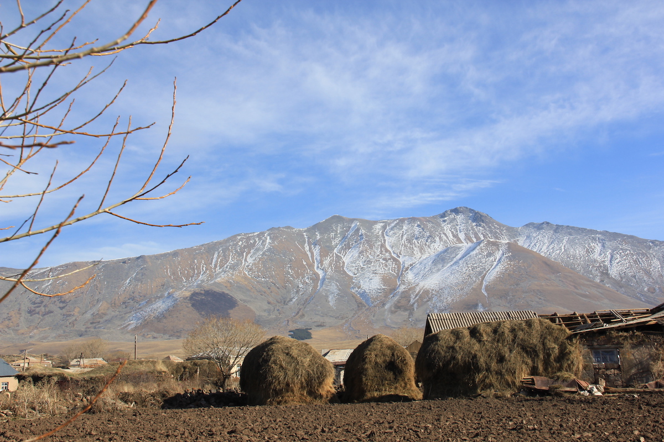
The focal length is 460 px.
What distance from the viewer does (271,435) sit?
34.4ft

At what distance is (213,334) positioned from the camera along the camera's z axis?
1348 inches

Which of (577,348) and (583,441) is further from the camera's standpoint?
(577,348)

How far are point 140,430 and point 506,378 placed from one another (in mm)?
12378

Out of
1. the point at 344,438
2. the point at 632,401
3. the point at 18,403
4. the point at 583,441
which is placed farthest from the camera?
the point at 18,403

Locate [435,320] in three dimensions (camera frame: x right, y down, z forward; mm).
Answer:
(6632, 6419, 29266)

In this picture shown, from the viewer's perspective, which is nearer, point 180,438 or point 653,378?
point 180,438

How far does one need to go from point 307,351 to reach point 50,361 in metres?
59.3

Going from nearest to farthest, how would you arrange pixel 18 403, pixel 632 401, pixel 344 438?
pixel 344 438 < pixel 632 401 < pixel 18 403

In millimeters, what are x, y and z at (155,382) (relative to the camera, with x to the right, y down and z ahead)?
(-10937, 9979, 28172)

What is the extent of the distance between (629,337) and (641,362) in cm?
86

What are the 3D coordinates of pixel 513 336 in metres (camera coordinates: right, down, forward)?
(7.06, 4.48, 17.69)

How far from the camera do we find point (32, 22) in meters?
2.02

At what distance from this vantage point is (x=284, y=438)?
10000 mm

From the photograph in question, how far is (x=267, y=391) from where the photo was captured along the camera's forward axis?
18.5m

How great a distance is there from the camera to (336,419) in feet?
42.1

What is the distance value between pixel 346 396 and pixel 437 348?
16.0 ft

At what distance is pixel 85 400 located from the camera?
20984mm

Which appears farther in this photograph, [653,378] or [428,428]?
[653,378]

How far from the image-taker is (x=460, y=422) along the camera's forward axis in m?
10.8

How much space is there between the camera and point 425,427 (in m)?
10.4

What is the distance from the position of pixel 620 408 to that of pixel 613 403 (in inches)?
37.5

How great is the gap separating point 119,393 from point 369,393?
1210cm
